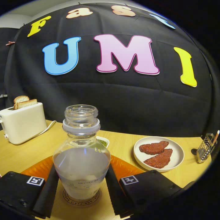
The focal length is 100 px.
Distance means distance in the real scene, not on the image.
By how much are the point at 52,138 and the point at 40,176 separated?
36.0cm

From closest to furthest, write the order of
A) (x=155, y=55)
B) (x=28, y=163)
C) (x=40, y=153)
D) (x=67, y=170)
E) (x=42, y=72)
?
(x=67, y=170) → (x=28, y=163) → (x=40, y=153) → (x=155, y=55) → (x=42, y=72)

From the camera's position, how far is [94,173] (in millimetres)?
79

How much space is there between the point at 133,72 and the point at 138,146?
399 millimetres

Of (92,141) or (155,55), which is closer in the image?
(92,141)

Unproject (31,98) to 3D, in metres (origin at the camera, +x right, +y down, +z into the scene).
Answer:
(-0.603, -0.115, 0.605)

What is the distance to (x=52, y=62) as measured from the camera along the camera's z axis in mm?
520

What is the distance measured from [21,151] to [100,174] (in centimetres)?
36.2

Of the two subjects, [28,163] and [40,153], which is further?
[40,153]

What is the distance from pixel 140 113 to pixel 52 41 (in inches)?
32.41

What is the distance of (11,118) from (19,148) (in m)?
0.148

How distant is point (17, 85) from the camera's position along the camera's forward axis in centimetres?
60.5

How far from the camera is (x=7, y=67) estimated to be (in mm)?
500

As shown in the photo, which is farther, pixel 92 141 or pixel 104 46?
pixel 104 46

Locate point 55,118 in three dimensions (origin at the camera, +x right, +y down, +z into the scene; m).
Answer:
(-0.374, 0.068, 0.613)

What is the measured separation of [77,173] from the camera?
0.074m

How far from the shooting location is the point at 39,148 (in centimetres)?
28.0

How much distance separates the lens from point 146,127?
1.782ft

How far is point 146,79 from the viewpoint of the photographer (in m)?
0.484

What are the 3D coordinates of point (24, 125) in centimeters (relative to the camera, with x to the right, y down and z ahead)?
(-34.4, 7.3, 29.3)

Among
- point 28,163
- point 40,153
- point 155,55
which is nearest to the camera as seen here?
point 28,163

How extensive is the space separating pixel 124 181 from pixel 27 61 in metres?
0.988

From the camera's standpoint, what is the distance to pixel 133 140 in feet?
1.179
